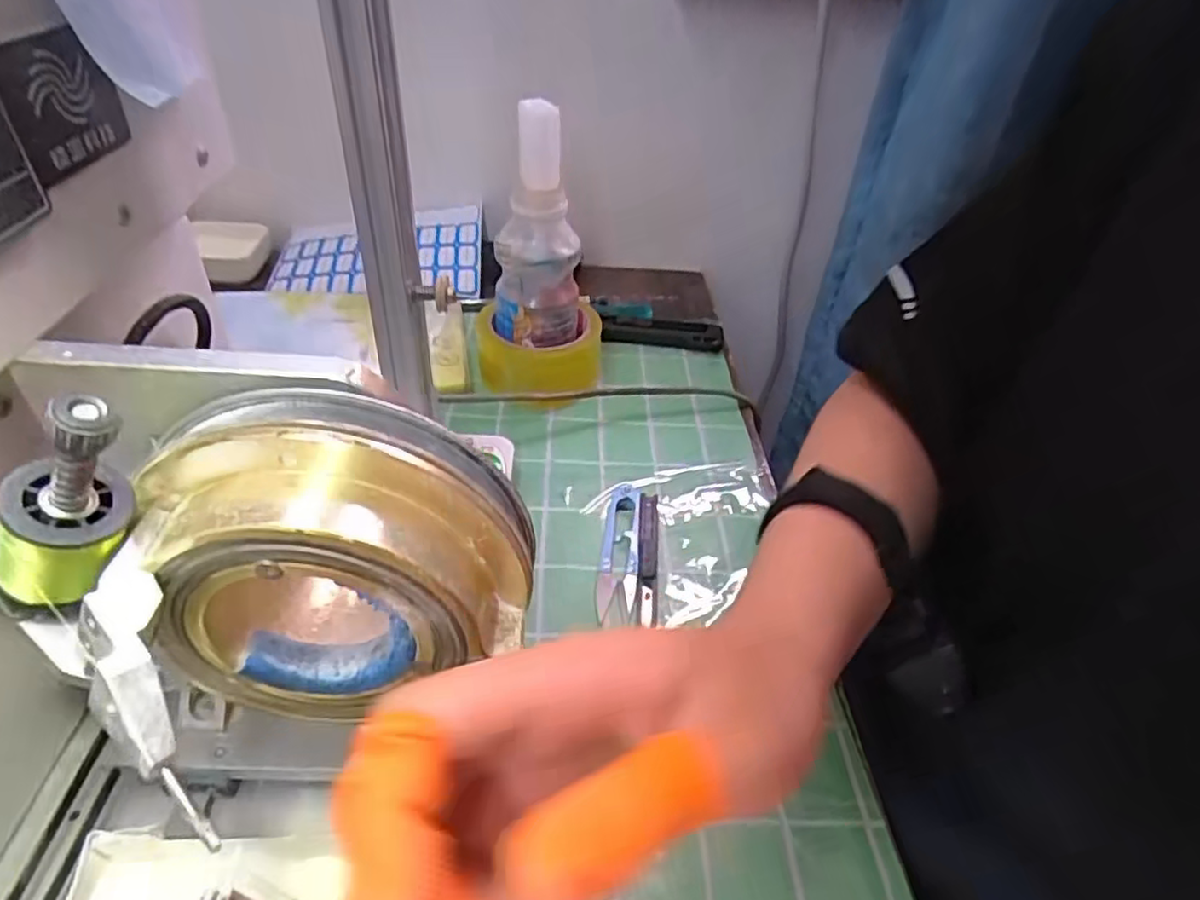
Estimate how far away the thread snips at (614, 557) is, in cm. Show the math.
Endpoints: (620, 486), (613, 627)
Actual span ≈ 8.7 cm
Apparent span = √((620 - 613)² + (627 - 486)²) = 141 px
Focal length ≈ 680 px
Distance from the camera = focal length × actual span / apparent span = 680 × 8.7 / 141 = 42.0 cm
